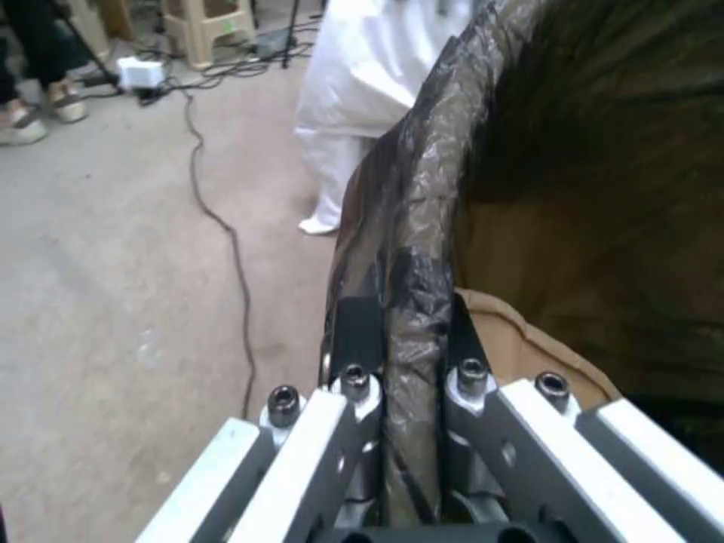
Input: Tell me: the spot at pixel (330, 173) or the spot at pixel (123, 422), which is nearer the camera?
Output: The spot at pixel (123, 422)
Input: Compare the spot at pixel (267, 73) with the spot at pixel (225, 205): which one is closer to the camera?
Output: The spot at pixel (225, 205)
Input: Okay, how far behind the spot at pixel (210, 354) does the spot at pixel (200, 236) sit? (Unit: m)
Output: Approximately 0.23 metres
